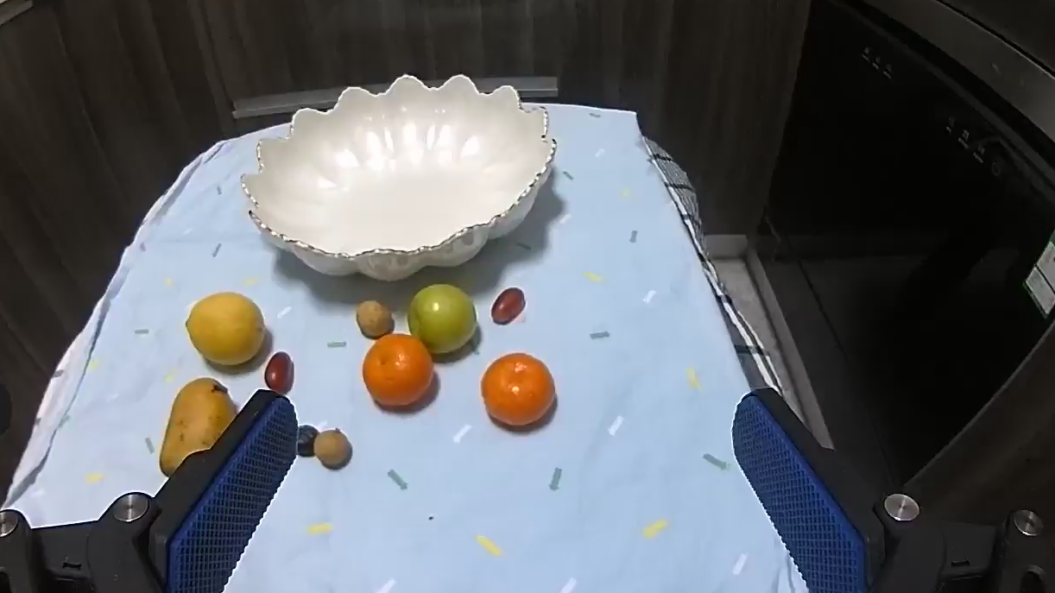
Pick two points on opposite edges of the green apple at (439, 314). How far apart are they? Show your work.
Physical size ≈ 4.7 cm
Edge pixels: (417, 293), (467, 341)
Size in pixels = √((467 − 417)² + (341 − 293)²) = 69 px
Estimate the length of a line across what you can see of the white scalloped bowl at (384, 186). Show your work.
Physical size ≈ 27.1 cm
Edge pixels: (249, 213), (553, 140)
Size in pixels = √((553 − 249)² + (213 − 140)²) = 313 px
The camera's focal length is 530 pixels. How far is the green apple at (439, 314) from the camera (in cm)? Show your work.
Depth = focal length × physical size / size in pixels = 530 × 4.7 / 69 = 36.1 cm
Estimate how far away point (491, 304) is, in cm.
40.0
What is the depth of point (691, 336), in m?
0.359
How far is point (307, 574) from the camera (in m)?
0.239
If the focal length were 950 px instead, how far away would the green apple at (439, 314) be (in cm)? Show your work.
Depth = focal length × physical size / size in pixels = 950 × 4.7 / 69 = 64.7 cm
